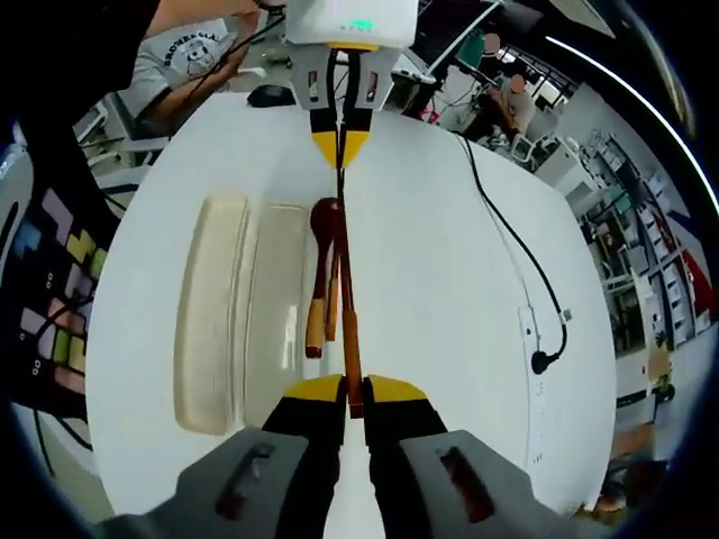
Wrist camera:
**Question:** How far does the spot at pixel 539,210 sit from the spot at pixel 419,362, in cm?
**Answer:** 54.3 centimeters.

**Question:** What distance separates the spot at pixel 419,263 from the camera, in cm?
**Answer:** 27.8 centimeters.

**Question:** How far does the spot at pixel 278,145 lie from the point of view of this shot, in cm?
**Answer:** 30.6 centimeters.

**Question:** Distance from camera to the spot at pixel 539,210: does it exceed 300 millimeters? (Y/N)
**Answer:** Y.

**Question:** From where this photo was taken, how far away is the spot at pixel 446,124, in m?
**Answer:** 1.610 meters.

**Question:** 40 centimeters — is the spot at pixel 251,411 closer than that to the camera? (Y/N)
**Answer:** Y.

